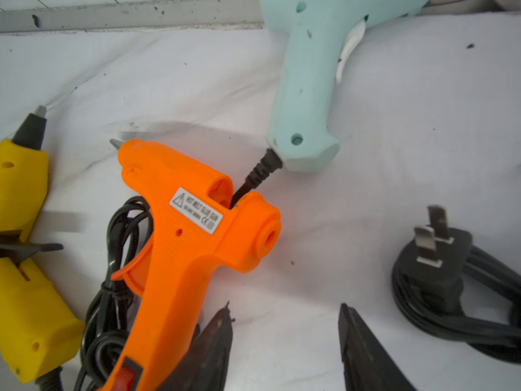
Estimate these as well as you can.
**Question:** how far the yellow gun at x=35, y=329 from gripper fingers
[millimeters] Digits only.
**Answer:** 143

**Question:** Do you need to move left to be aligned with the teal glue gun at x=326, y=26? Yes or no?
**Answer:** No.

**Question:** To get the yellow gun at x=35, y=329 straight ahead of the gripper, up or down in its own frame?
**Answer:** down

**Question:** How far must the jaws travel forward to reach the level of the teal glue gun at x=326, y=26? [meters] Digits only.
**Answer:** 0.066

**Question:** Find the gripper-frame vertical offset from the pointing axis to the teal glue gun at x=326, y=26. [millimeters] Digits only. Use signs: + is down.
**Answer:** -109

